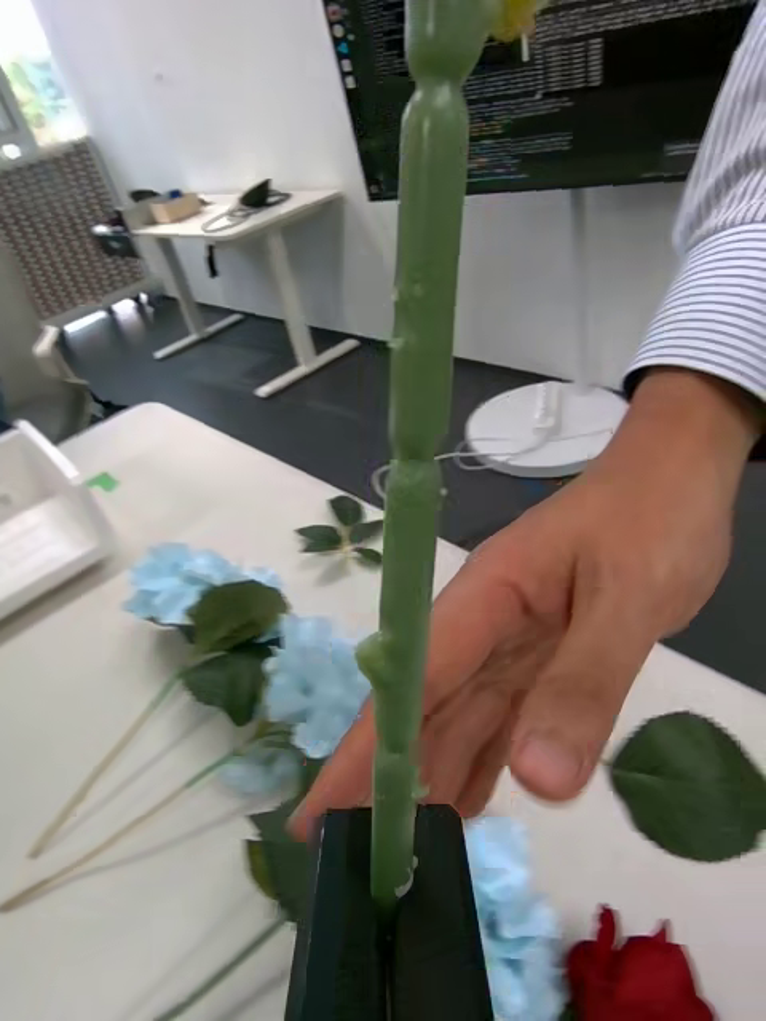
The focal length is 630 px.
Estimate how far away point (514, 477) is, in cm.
193.3
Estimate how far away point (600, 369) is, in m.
2.150
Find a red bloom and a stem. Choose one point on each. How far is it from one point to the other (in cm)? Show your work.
Red bloom: pixel (658, 977), depth ≈ 29.2 cm
Stem: pixel (259, 942), depth ≈ 39.8 cm
Difference across the image ≈ 21.5 cm
Depth difference = 39.8 − 29.2 = 10.6 cm
Straight-line distance = √(difference across the image² + depth difference²) = √(21.5² + 10.6²) = 24.0 cm
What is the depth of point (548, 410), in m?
2.082
